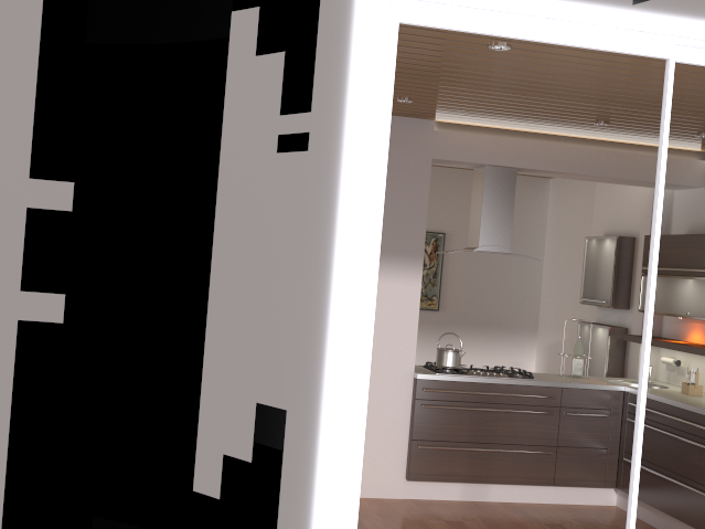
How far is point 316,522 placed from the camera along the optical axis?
10.9ft

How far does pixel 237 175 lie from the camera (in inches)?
127

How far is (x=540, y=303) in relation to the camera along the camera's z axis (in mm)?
10274

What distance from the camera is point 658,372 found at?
7839 mm

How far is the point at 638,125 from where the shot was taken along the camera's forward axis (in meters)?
6.45

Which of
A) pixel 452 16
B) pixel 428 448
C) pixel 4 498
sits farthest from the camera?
pixel 428 448

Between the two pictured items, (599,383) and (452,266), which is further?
(452,266)

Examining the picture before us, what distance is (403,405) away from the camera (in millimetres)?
6942

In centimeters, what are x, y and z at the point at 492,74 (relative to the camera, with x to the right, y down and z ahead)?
(74, -101, 521)

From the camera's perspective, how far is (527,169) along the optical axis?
23.5 ft

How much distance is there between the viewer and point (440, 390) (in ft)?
22.6

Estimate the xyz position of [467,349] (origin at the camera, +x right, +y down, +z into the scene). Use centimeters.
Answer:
(119, 88, 1012)

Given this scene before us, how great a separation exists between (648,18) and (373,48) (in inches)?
40.3

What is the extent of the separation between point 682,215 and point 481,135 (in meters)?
1.85

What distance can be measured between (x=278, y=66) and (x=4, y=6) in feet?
2.88

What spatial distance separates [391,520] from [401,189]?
227 cm

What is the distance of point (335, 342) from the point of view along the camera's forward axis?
10.9ft

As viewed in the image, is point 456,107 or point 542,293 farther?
point 542,293

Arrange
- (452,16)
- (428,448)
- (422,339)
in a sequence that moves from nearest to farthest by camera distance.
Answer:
(452,16) < (428,448) < (422,339)

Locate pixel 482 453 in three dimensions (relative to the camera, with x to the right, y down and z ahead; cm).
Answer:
(93, 135, 699)

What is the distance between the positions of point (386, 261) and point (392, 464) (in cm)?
144

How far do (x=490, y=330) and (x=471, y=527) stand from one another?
4.02 metres
